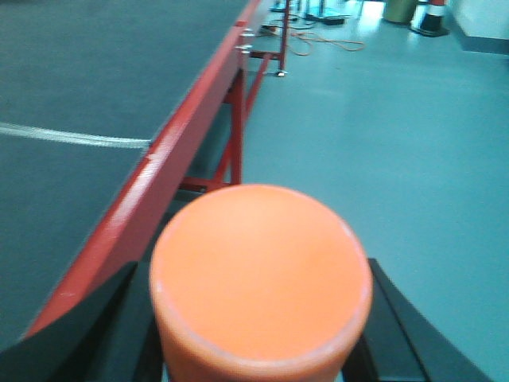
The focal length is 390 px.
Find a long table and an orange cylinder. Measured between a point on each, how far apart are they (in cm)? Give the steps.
Long table: pixel (172, 172), depth: about 66.9 cm
Orange cylinder: pixel (261, 287), depth: about 8.0 cm
Difference across the image: about 13.1 cm
Depth difference = 66.9 - 8.0 = 58.9 cm
Distance = sqrt(difference across the image^2 + depth difference^2) = sqrt(13.1^2 + 58.9^2) = 60.3 cm
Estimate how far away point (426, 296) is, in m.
1.309
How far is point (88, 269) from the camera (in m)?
0.454
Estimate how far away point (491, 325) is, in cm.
122.6
